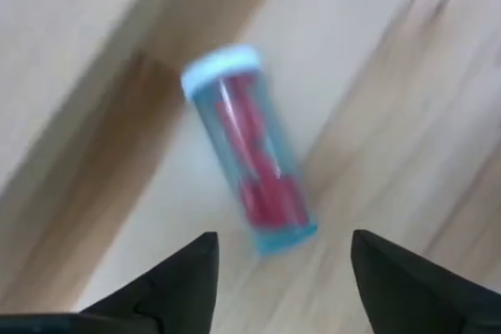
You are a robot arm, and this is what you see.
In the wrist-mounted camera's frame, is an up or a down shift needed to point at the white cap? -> Up, in the camera frame.
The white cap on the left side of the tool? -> yep
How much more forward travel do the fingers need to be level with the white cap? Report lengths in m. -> Something like 0.019m.
